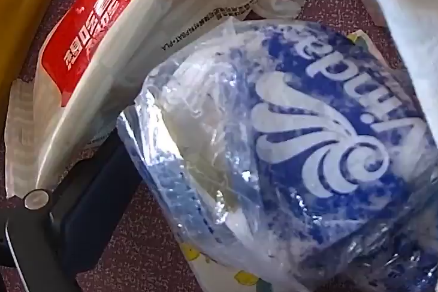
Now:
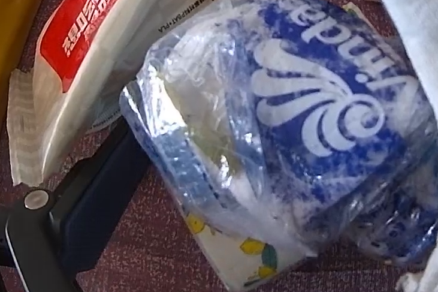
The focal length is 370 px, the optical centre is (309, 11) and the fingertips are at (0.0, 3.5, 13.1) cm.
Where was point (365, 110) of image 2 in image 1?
[369, 153]
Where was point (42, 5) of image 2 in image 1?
[47, 14]
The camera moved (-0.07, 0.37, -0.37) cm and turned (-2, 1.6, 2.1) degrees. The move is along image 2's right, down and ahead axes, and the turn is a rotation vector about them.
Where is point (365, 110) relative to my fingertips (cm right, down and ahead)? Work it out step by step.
Match in image 1: (369, 153)
Lens distortion: too large to triangulate
Depth ≈ 6.2 cm
Right of the camera = (x - centre x) · depth / focal length = (365 - 309) · 6.2 / 370 = 0.9 cm
Down from the camera = (y - centre y) · depth / focal length = (110 - 11) · 6.2 / 370 = 1.7 cm
Offset = (right, down, depth) - fingertips = (0.9, 1.7, 6.2) - (0.0, 3.5, 13.1) = (0.9, -1.8, -6.9) cm
If I closed now, would that point be between the fingertips? no
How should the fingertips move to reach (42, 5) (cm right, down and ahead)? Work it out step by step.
Match in image 1: (47, 14)
Lens distortion: too large to triangulate
Depth ≈ 13.9 cm
Right of the camera ≈ -12.4 cm
Down from the camera ≈ -0.3 cm
Offset = (right, down, depth) - fingertips = (-12.4, -0.3, 13.9) - (0.0, 3.5, 13.1) = (-12.4, -3.8, 0.8) cm
If I closed now, would that point be between the fingertips? no
